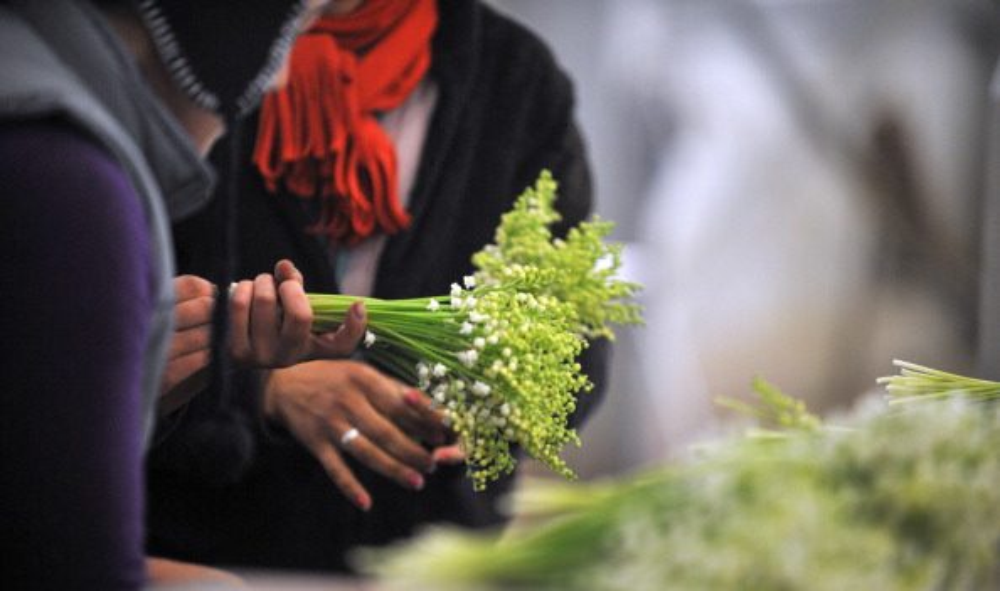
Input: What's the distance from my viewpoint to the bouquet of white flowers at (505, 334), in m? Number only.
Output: 1.356
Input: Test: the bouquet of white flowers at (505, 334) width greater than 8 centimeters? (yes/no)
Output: Yes
